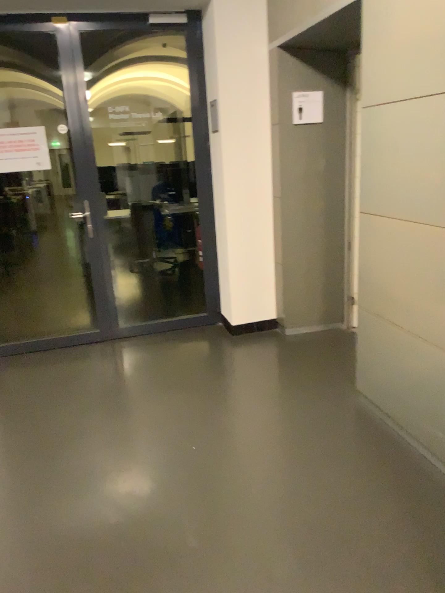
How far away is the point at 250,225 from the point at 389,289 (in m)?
1.63

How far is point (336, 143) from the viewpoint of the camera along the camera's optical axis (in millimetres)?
3561

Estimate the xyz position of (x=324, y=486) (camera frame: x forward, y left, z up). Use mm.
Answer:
(2127, -447, -853)

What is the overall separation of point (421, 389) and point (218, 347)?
1.79 meters

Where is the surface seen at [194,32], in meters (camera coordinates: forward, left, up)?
(3.68, 0.20, 1.93)

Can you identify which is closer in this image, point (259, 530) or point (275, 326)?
point (259, 530)

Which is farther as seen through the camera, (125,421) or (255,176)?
(255,176)

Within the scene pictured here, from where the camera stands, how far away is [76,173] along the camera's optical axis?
12.1 feet

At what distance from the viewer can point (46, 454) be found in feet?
8.18

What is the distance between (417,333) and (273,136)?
1958 millimetres

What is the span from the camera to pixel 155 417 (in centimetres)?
278

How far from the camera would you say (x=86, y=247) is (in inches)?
152

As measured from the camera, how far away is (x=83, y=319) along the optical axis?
4.34 m

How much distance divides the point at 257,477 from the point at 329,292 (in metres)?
2.02

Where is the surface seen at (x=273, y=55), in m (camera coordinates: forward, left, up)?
(3.38, -0.36, 1.62)

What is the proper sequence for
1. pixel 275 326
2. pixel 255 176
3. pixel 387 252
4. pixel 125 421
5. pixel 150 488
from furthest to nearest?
pixel 275 326 → pixel 255 176 → pixel 125 421 → pixel 387 252 → pixel 150 488

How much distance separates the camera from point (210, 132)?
371 cm

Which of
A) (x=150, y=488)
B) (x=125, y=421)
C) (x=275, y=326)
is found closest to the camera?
(x=150, y=488)

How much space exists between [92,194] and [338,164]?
1861mm

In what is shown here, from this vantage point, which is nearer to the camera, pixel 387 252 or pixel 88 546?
pixel 88 546

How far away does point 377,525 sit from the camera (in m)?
1.90

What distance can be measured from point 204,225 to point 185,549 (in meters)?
2.63

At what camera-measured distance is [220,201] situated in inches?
145
